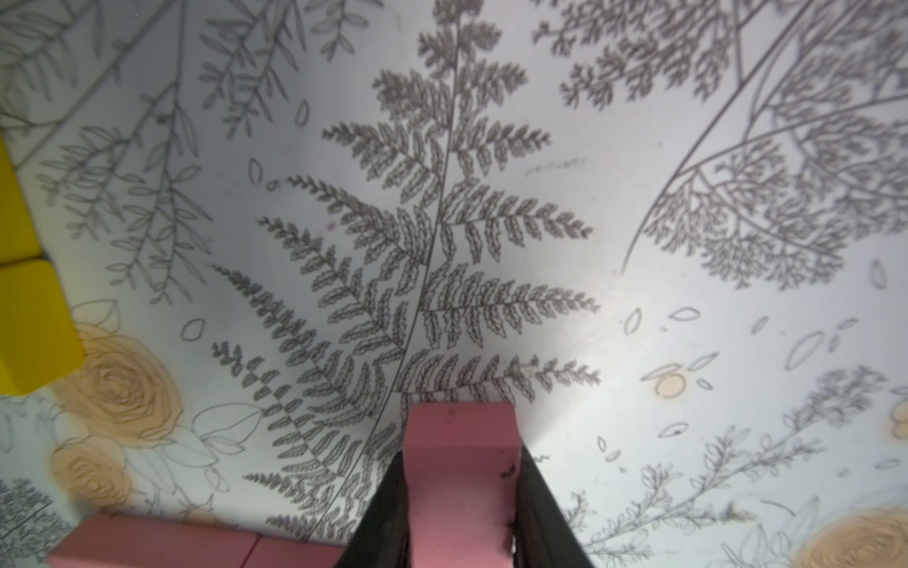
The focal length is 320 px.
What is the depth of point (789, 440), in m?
0.090
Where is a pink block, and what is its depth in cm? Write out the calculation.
Pixel: (461, 440)
Opposite edges: (406, 485), (516, 485)
Size in the image = 516 - 406 = 110 px
True size ≈ 2.7 cm
Distance from the camera = focal length · true size / size in the image = 320 · 2.7 / 110 = 7.9 cm
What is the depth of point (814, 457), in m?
0.091
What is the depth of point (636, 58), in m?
0.062
